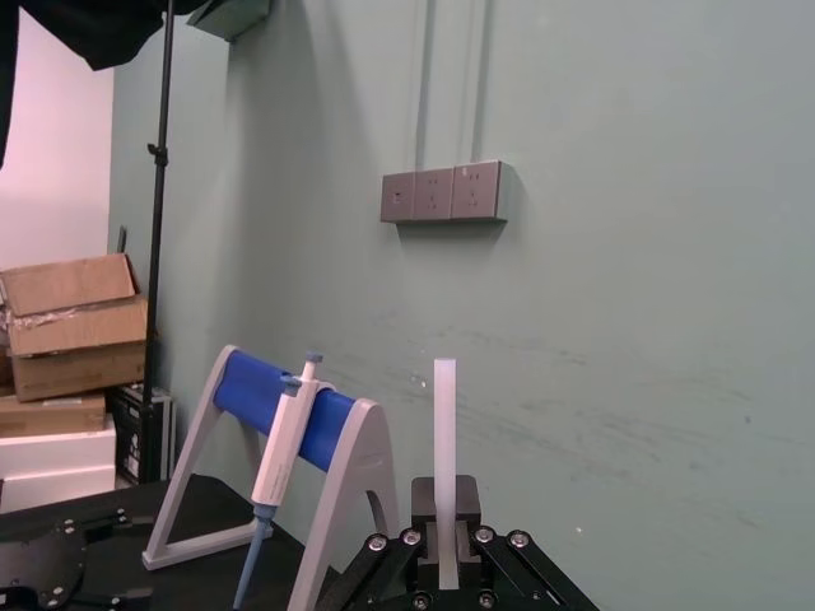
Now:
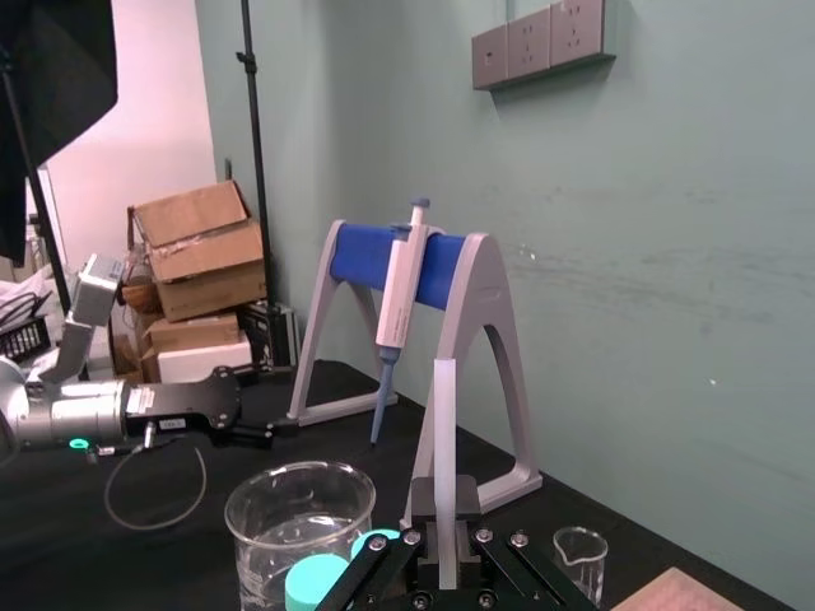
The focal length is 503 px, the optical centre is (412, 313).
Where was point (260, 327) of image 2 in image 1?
[131, 414]
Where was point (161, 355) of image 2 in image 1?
[2, 441]
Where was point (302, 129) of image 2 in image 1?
[208, 217]
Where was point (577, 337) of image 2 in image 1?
[460, 470]
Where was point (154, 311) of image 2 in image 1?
[4, 384]
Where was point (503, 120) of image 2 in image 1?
[406, 253]
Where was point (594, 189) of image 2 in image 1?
[482, 332]
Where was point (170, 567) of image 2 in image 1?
out of view
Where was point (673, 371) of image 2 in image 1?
[544, 514]
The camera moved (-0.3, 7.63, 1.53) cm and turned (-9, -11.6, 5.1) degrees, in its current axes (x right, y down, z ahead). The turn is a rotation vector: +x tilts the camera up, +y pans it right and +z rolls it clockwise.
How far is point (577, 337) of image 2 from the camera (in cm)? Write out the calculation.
Same point in image 1: (460, 470)
Lens distortion: small
Corrected for the turn = (460, 470) rotated by (9, 11.6, -5.1) degrees = (573, 382)
Parallax in y = 382 - 337 = 45 px
Pixels from centre = 382 - 313 = 69 px
Depth = (focal length * move down - pixels from centre * move ahead) / parallax = (503 * 7.63 - 69 * 1.53) / 45 = (3837.89 - 105.57) / 45 = 3732.32 / 45 = 82.9 cm
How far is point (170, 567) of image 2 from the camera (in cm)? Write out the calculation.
Same point in image 1: out of view, so can't triangulate
Depth by eye ≈ 42.6 cm
